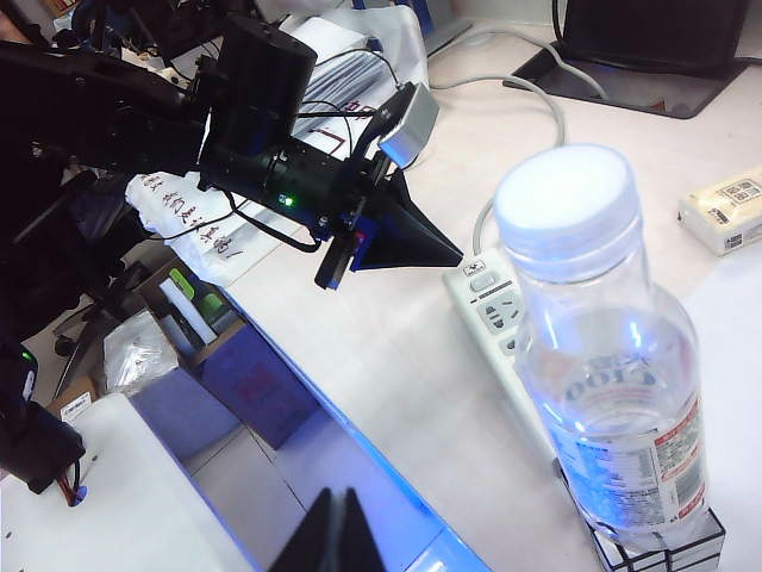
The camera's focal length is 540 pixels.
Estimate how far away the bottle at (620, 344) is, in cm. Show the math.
Actual size: about 6.1 cm
Edges: (523, 383), (689, 318)
Apparent size = sqrt((689 - 523)^2 + (383 - 318)^2) = 178 px
Depth = focal length * actual size / apparent size = 540 * 6.1 / 178 = 18.5 cm
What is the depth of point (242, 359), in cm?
129.7
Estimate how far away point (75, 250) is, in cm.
157.7
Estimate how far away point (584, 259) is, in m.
0.150
